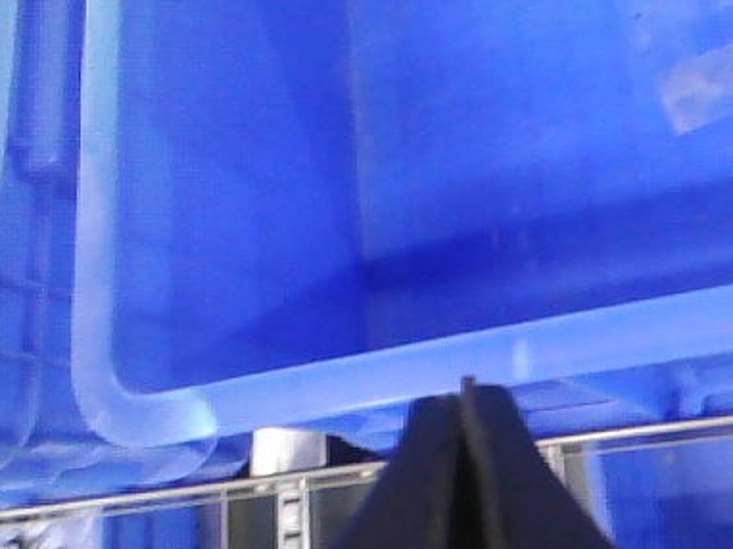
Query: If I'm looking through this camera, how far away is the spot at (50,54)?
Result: Its depth is about 36.1 cm.
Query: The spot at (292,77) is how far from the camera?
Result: 42.1 cm from the camera.
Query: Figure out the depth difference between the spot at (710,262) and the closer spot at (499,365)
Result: 13.5 cm farther.
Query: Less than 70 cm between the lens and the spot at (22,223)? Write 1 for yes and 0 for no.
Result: 1
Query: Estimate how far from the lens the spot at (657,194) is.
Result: 38.1 cm from the camera.
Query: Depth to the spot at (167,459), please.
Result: The camera is 38.6 cm from the spot at (167,459).
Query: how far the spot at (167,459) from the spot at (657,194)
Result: approx 22.4 cm
